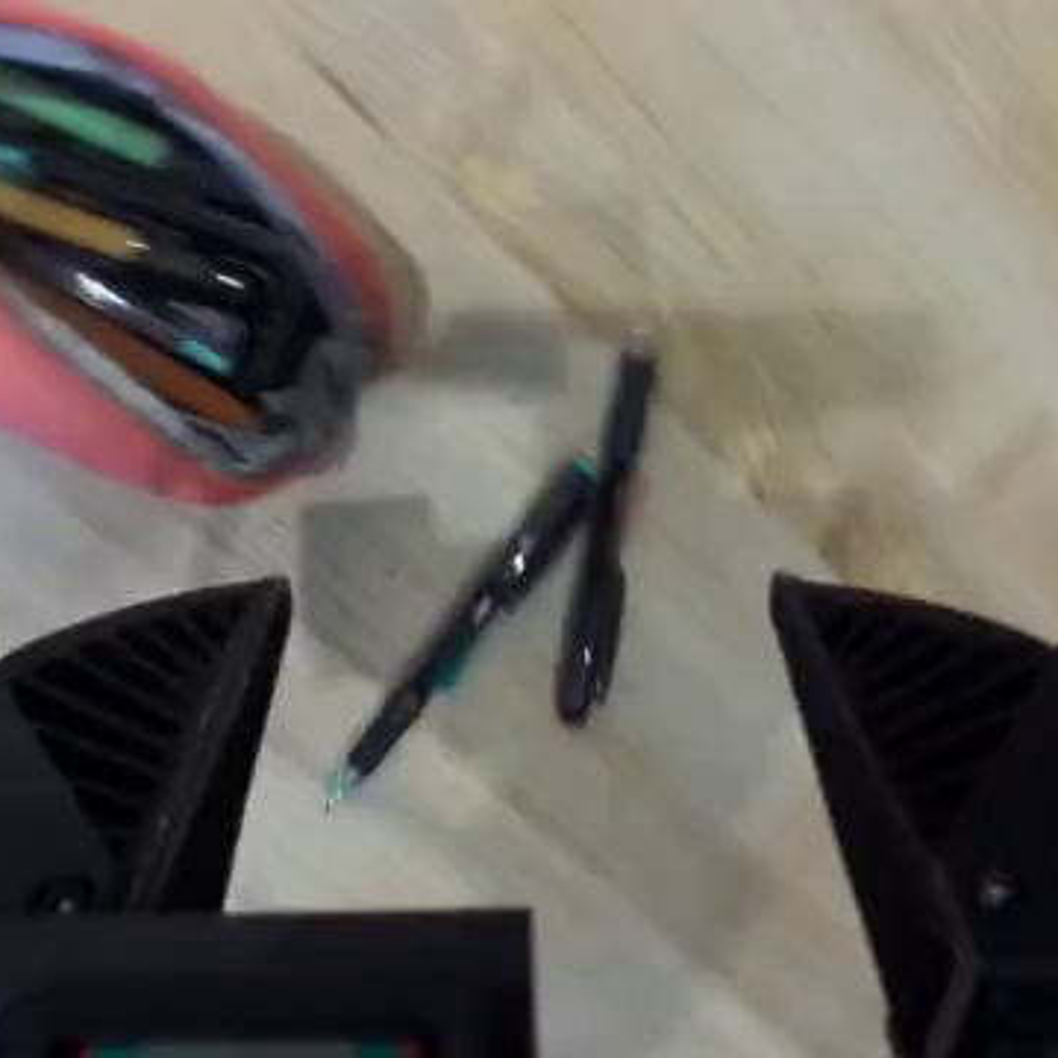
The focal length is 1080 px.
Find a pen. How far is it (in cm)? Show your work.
Position in the image: (533, 545)
Edges: (327, 803), (592, 469)
Apparent span = √((592 − 327)² + (803 − 469)²) = 426 px
Real span ≈ 14.7 cm
Distance = focal length × real span ÷ apparent span = 1080 × 14.7 ÷ 426 = 37.3 cm
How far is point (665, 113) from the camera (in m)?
0.341
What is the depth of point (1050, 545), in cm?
37.1
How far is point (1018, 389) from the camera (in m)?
0.362
